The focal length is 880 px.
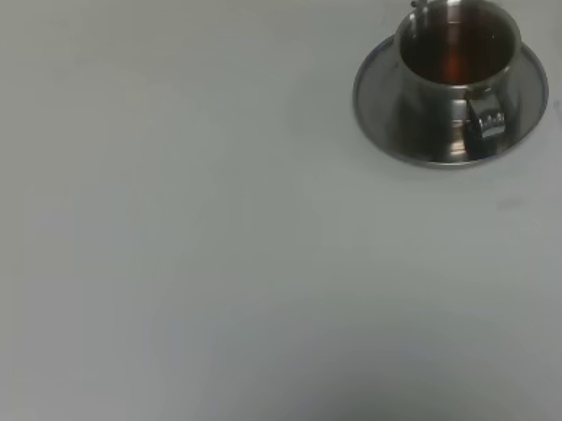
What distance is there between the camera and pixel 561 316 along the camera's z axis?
0.376m

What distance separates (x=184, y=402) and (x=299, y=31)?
225 mm

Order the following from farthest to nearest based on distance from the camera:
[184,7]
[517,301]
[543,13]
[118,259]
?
[184,7], [543,13], [118,259], [517,301]

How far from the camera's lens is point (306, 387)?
374mm

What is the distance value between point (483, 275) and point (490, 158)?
0.062 metres

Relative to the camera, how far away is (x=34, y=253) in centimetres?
43.5

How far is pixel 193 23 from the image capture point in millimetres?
512

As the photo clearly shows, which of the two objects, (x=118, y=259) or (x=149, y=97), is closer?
(x=118, y=259)

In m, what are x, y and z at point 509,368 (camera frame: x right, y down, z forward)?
(0.097, 0.067, 0.366)

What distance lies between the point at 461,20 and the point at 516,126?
2.33 inches

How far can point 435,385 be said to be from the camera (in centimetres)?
36.6

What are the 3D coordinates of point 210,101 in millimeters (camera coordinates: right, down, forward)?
(-37, -58, 477)

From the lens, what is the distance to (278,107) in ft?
1.534

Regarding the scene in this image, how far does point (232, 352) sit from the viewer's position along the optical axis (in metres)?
0.389

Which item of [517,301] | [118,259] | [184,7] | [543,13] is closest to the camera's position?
[517,301]

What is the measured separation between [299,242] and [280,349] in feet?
0.186

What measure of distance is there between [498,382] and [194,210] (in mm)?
169

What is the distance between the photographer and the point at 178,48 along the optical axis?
19.77 inches

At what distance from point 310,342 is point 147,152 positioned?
0.142 m

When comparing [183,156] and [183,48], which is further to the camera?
[183,48]

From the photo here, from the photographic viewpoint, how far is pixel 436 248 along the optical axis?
1.329 ft

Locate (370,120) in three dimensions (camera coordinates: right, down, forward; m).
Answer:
(0.045, -0.046, 0.449)

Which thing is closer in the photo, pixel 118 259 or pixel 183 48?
pixel 118 259
